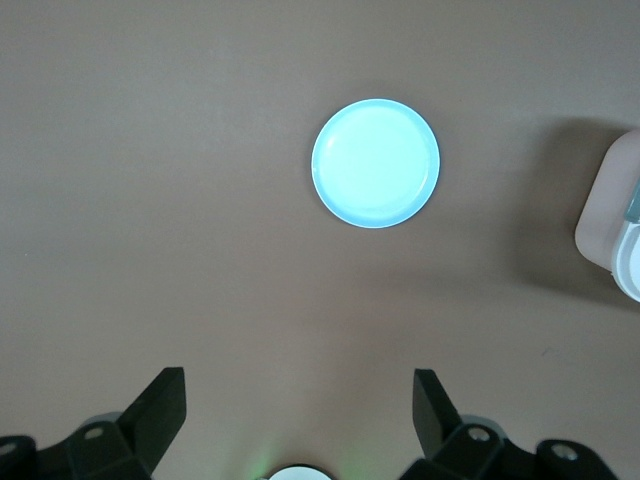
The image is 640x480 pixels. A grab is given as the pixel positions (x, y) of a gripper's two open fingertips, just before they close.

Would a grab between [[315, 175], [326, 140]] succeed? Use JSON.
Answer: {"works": false, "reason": "too_narrow"}

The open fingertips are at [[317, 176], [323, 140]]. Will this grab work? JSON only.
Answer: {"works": false, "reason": "too_narrow"}

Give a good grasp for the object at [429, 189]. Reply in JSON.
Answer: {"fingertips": [[311, 147], [334, 151]]}

